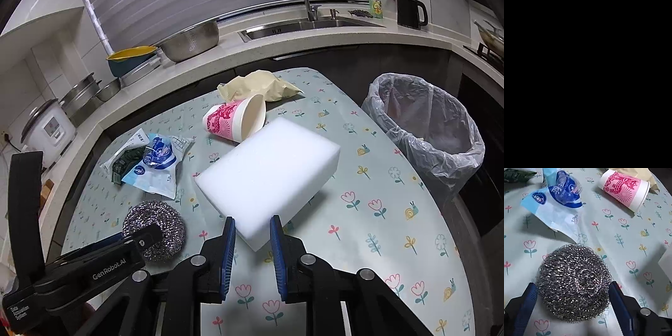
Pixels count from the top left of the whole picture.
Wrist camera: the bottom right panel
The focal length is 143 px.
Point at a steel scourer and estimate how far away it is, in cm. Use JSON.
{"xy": [574, 284], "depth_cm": 11.8}
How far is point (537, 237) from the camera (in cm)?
18.2
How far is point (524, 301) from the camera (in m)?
0.086
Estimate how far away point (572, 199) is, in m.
0.175
